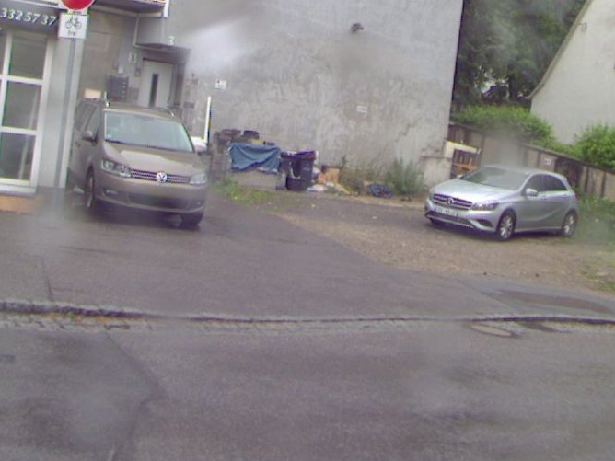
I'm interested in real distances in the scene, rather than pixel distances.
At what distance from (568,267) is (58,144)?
939 cm

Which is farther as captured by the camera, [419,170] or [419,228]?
[419,170]

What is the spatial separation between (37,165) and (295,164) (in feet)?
41.9

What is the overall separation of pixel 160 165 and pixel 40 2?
2.87 m

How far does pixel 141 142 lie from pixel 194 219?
1.57 meters

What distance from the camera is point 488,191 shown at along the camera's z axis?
61.1ft

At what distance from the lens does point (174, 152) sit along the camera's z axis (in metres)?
13.8

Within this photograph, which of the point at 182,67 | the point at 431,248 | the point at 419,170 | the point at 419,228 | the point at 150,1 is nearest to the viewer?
the point at 431,248

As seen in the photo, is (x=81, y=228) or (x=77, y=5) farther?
(x=81, y=228)

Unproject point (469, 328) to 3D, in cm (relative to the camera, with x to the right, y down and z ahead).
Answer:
(181, 103, 1038)

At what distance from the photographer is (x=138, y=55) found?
24.0 meters

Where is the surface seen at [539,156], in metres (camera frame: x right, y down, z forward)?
(6.52, -2.02, 25.67)

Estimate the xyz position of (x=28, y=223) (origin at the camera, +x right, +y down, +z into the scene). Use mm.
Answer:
(-3538, -105, 11460)

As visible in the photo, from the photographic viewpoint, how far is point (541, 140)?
90.7ft

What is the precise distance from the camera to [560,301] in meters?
13.5

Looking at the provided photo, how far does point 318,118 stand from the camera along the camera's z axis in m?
25.2

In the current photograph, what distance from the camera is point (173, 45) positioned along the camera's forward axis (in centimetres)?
2310

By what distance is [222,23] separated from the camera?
77.4 feet

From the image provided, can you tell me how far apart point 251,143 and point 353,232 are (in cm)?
611

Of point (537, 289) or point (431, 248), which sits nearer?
point (537, 289)

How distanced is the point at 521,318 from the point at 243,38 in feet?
47.8

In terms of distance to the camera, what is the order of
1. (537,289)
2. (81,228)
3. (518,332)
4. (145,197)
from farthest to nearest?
(537,289) > (145,197) > (81,228) > (518,332)

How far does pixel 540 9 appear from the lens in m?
58.4
